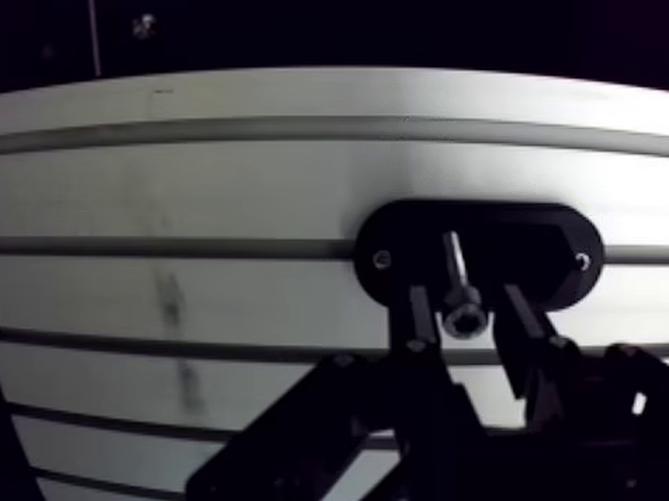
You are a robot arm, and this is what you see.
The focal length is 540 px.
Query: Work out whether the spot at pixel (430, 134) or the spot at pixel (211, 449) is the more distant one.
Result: spot at pixel (211, 449)
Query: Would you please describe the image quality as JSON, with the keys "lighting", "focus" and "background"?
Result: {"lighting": "uneven, with a bright surface and deep shadows", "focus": "slightly soft", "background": "very dark"}
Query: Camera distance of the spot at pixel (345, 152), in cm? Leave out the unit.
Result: 20.9
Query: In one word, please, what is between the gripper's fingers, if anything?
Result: Bolt
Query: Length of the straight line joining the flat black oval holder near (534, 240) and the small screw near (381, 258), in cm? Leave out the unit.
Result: 6.2
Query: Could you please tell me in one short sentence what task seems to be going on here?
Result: The gripper seems to be picking up or placing a bolt at a black oval plate.
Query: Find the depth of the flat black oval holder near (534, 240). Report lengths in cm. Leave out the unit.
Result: 20.5
